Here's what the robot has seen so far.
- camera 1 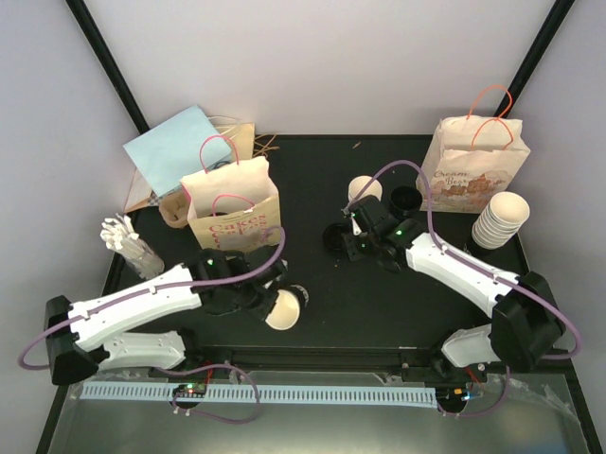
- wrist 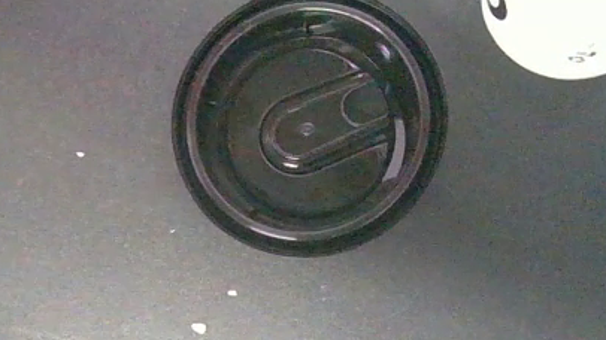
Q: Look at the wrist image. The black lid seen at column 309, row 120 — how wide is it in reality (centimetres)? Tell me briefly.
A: Roughly 8.8 cm.
